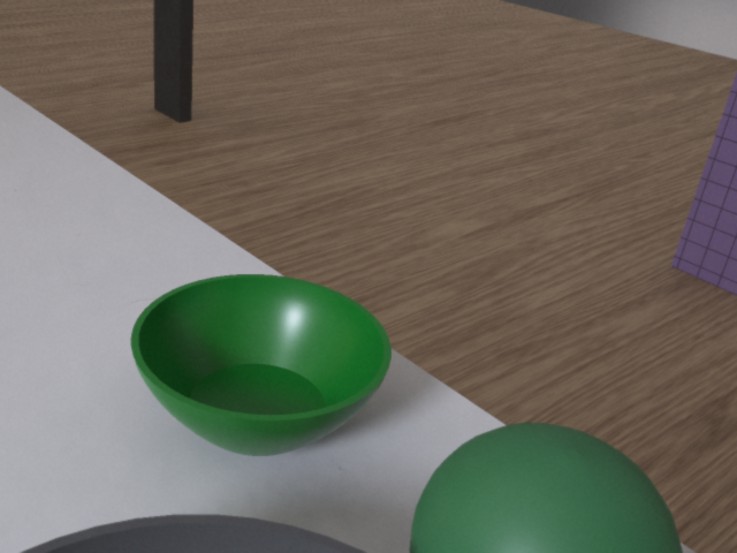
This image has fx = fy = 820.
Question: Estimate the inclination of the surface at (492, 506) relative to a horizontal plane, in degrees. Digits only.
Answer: 39

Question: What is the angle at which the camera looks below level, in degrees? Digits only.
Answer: 28

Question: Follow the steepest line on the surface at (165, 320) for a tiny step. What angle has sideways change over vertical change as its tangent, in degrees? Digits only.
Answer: 23

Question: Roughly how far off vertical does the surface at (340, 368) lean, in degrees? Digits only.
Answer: 37

